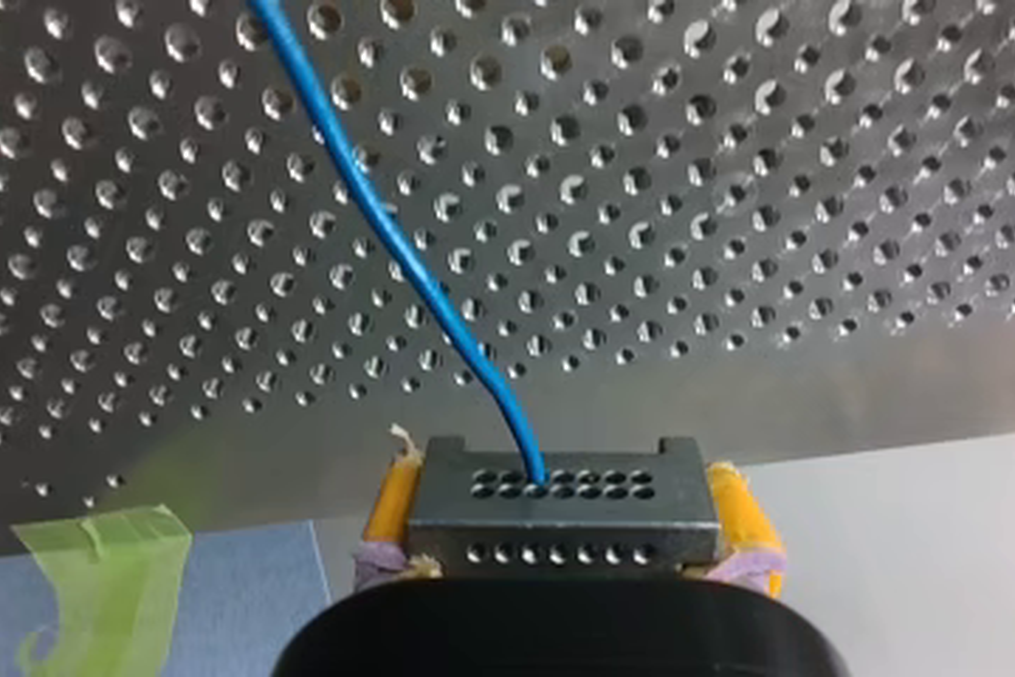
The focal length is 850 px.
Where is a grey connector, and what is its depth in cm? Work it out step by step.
Location: (559, 509)
Edges: (410, 507), (714, 507)
Size in the image = 714 - 410 = 304 px
Physical size ≈ 4.0 cm
Depth = focal length · physical size / size in the image = 850 · 4.0 / 304 = 11.2 cm
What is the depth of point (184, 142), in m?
0.251
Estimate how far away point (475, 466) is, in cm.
12.2
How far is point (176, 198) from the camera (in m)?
0.262
